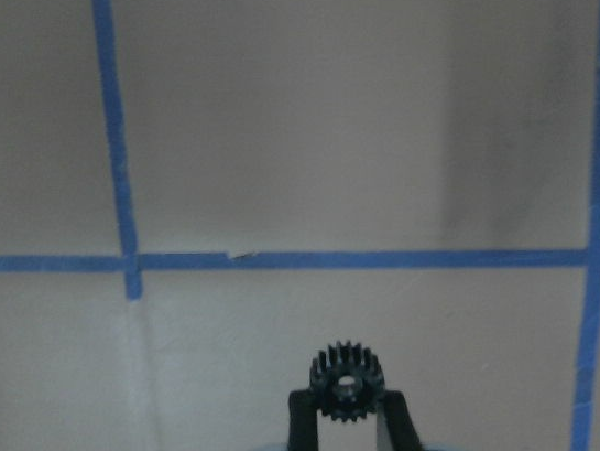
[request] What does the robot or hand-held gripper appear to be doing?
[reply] It seems to be holding or picking up a small toothed part between its fingers.
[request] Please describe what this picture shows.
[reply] A small black gear sits at the tips of two dark gripper fingers, above a pale surface marked with lines of blue tape.
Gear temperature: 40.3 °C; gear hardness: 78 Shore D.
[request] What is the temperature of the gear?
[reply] The gear's temperature is 40.3 °C.
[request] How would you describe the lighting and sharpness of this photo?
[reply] Dim and rather blurry.
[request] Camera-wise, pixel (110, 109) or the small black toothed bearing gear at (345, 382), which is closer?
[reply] The small black toothed bearing gear at (345, 382)
